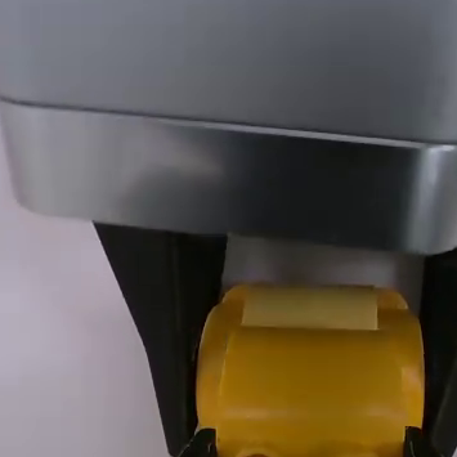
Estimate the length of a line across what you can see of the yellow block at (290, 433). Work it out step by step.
Real span: about 3.1 cm
Endpoints: (216, 433), (403, 433)
Apparent span = 403 - 216 = 187 px
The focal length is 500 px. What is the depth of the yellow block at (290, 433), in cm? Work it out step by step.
Distance = focal length * real span / apparent span = 500 * 3.1 / 187 = 8.3 cm
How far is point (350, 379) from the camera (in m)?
0.089
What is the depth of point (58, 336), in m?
0.160
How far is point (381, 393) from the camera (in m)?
0.087
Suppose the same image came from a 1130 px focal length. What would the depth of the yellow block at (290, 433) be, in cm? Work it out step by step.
Distance = focal length * real span / apparent span = 1130 * 3.1 / 187 = 18.7 cm
